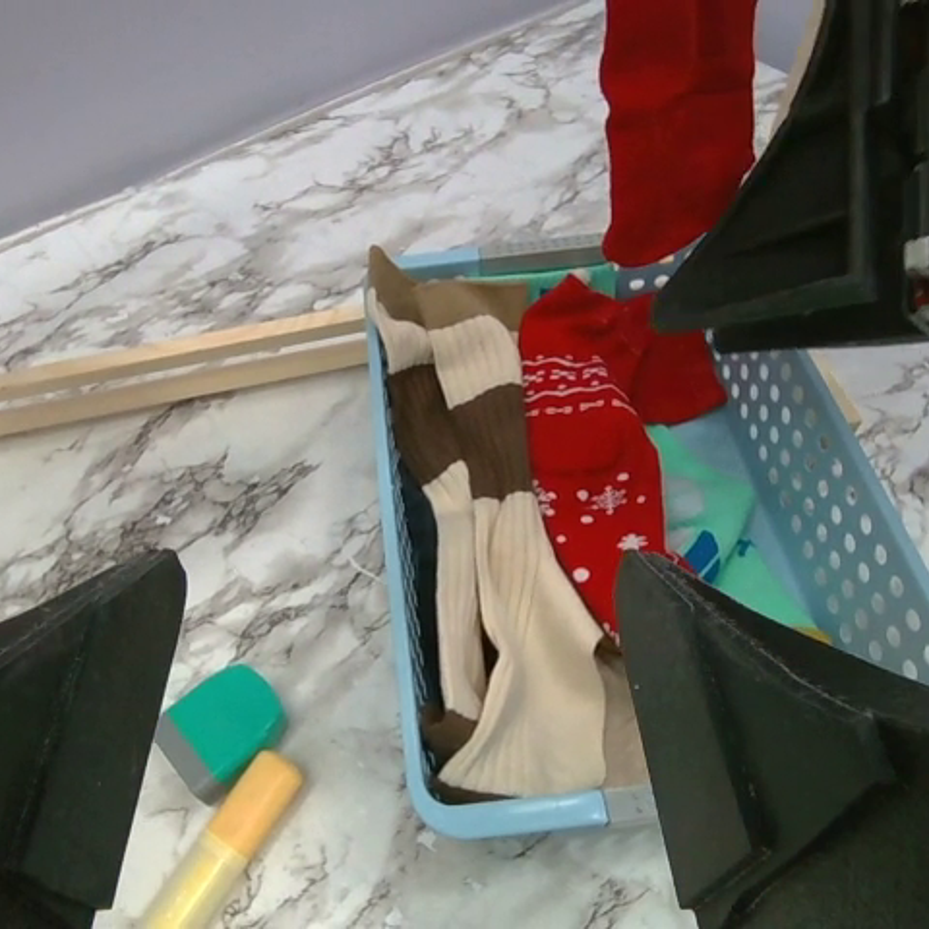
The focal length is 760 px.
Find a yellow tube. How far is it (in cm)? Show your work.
Position in the image: (190, 899)
Endpoints: (203, 834), (246, 864)
Size in the image = √((246 − 203)² + (864 − 834)²) = 52 px
True size ≈ 2.2 cm
Depth = focal length × true size ÷ size in the image = 760 × 2.2 ÷ 52 = 32.2 cm
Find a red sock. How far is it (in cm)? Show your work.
Position in the image: (672, 388)
Endpoints: (641, 296), (683, 421)
Size in the image = √((683 − 641)² + (421 − 296)²) = 132 px
True size ≈ 7.6 cm
Depth = focal length × true size ÷ size in the image = 760 × 7.6 ÷ 132 = 43.8 cm
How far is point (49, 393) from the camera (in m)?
0.45
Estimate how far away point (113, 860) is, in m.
0.12
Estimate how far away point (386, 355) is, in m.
0.38
